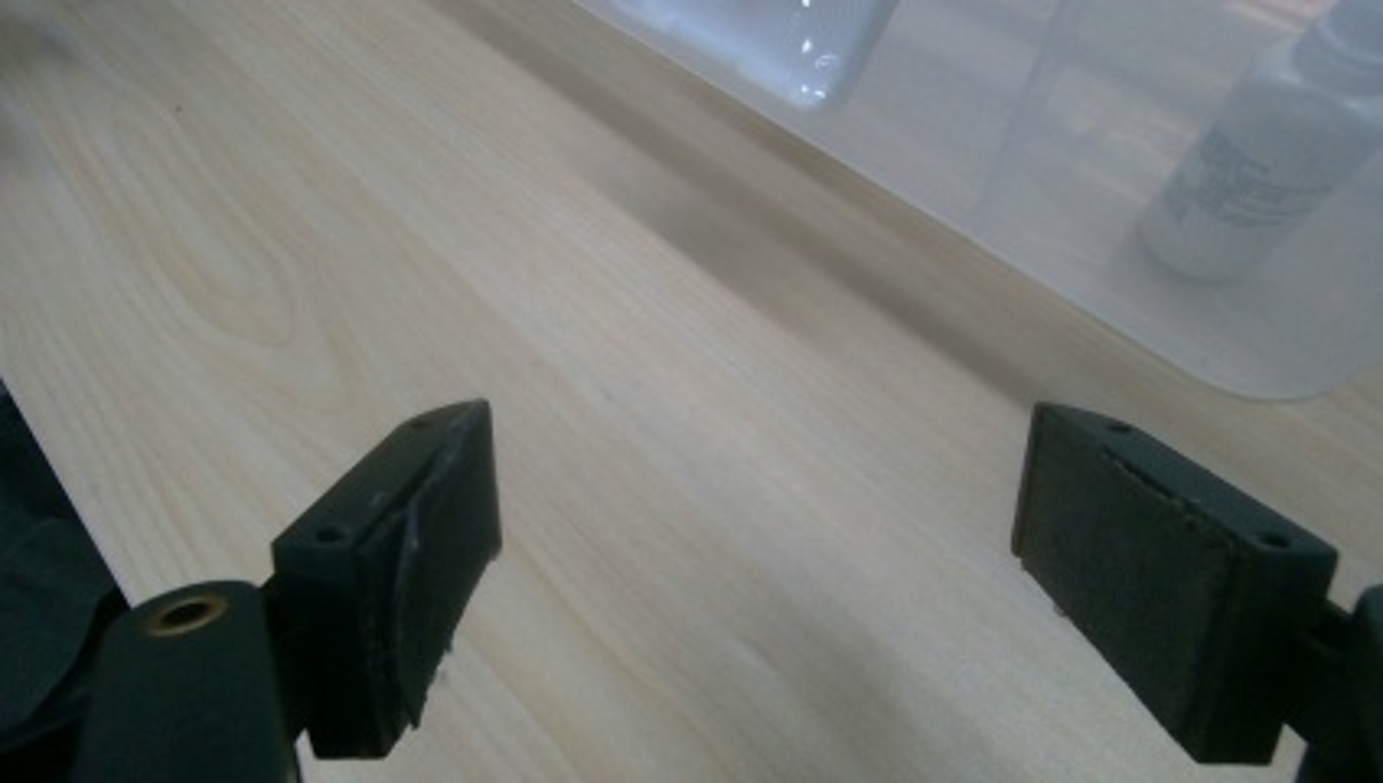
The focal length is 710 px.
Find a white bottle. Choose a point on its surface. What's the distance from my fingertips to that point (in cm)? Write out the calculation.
Where the fingertips would meet: pixel (746, 432), depth ≈ 11.2 cm
White bottle: pixel (1293, 132), depth ≈ 14.5 cm
Forward = object depth - fingertip depth = 14.5 - 11.2 = 3.3 cm
Right of the fingertips ≈ 11.5 cm
Down from the fingertips ≈ -6.0 cm
Straight-line distance = sqrt(forward^2 + right^2 + down^2) = sqrt(3.3^2 + 11.5^2 + (-6.0)^2) = 13.4 cm
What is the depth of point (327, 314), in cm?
19.8
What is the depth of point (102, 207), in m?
0.225
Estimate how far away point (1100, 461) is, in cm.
8.2
